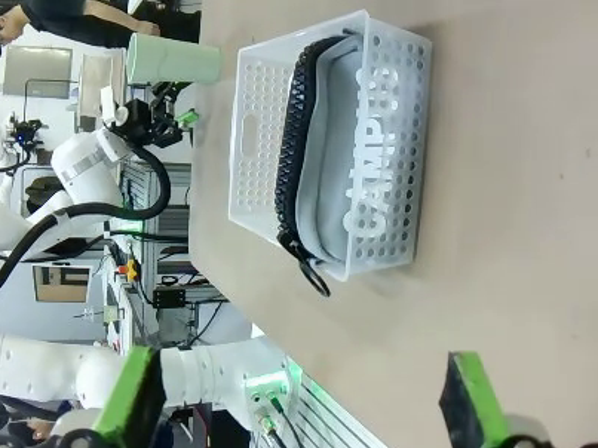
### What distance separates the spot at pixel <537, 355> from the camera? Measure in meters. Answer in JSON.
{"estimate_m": 0.336}

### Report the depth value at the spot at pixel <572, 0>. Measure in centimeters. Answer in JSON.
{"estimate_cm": 29.7}

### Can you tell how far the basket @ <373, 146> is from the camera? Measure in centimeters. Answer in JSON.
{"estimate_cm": 41.3}

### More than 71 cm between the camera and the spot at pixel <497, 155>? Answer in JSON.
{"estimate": false}

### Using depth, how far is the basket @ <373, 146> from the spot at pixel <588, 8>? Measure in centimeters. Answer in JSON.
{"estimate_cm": 19.3}

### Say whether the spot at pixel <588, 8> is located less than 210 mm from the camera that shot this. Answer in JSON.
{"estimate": false}

